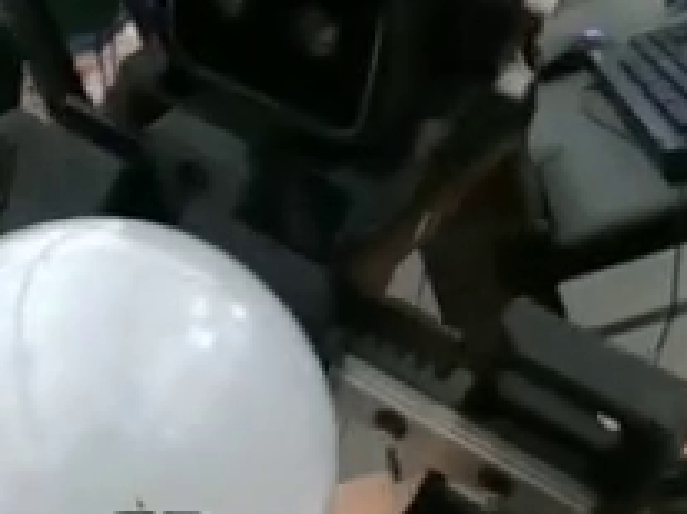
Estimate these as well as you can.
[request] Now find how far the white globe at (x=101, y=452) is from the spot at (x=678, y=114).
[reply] About 45.0 in apart.
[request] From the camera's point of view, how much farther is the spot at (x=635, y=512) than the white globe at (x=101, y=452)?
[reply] The gap is 3.0 in.
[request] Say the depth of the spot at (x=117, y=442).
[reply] Around 5.0 in.
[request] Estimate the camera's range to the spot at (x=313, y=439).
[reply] Somewhere near 5.7 in.
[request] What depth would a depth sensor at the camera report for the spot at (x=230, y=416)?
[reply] The depth is 5.3 in.
